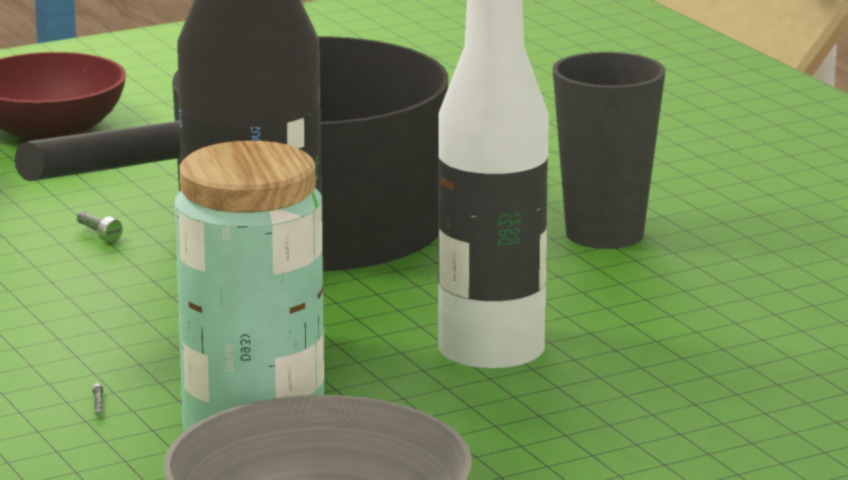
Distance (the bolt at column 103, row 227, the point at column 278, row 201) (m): 0.34
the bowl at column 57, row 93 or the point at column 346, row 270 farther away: bowl at column 57, row 93
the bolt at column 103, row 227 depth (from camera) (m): 1.74
